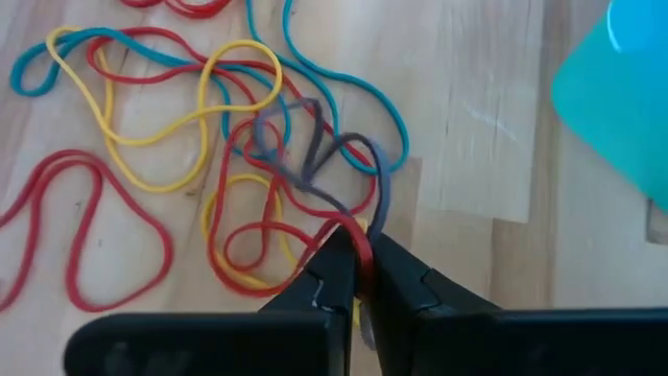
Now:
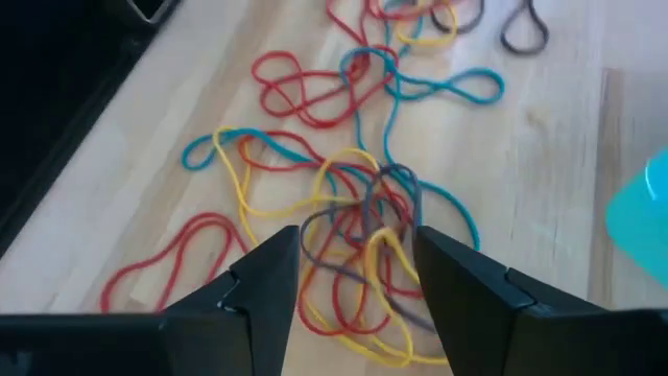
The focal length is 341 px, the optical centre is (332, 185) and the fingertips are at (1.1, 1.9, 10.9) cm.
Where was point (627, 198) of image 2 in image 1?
[580, 62]
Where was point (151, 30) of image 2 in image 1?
out of view
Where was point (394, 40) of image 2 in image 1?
out of view
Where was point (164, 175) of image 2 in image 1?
out of view
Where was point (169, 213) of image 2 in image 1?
[11, 158]
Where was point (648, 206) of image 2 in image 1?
[606, 64]
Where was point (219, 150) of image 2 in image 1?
[61, 64]
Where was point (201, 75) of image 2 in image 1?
out of view
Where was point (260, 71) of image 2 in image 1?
out of view
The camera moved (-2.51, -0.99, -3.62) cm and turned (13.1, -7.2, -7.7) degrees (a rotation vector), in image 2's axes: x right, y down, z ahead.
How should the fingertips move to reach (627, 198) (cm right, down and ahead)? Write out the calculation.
In image 1: (580, 62)
Lens distortion: small, but the shift is too small to rely on once the turn is undone
Estimated depth: about 14.6 cm
Right of the camera: about 12.8 cm
Down from the camera: about 0.6 cm
Offset = (right, down, depth) - fingertips = (12.8, 0.6, 14.6) - (1.1, 1.9, 10.9) = (11.7, -1.3, 3.7) cm
Between the fingers? no
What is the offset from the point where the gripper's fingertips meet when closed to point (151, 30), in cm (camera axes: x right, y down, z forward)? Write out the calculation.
In image 1: out of view, so can't triangulate
Estimated depth: about 26.8 cm
Right of the camera: about -14.4 cm
Down from the camera: about -12.3 cm
Offset = (right, down, depth) - fingertips = (-14.4, -12.3, 26.8) - (1.1, 1.9, 10.9) = (-15.5, -14.2, 15.9) cm
Between the fingers? no
